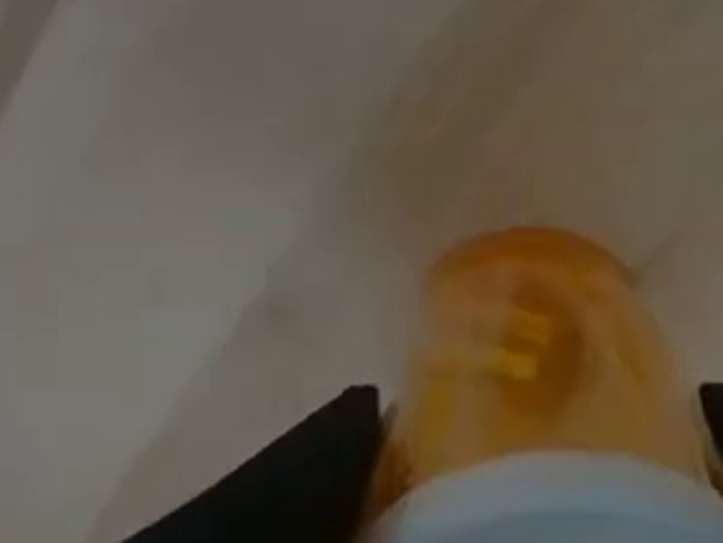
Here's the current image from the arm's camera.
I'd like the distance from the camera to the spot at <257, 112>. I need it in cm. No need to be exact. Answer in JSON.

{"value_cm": 12}

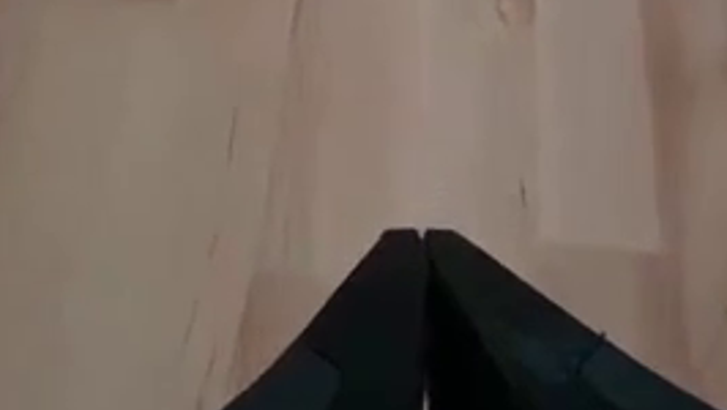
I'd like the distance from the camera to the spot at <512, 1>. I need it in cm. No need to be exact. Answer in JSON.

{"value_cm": 34}

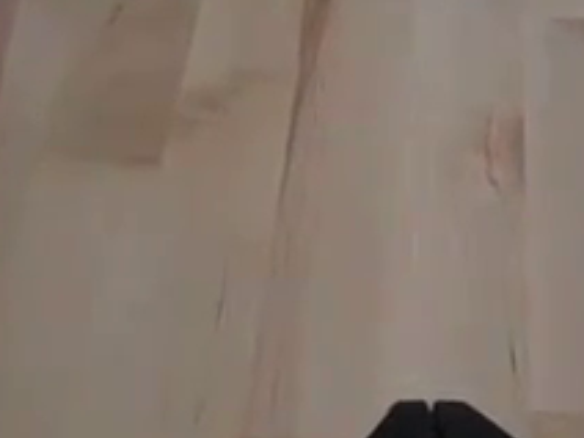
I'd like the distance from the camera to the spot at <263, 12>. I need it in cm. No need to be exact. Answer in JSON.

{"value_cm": 39}

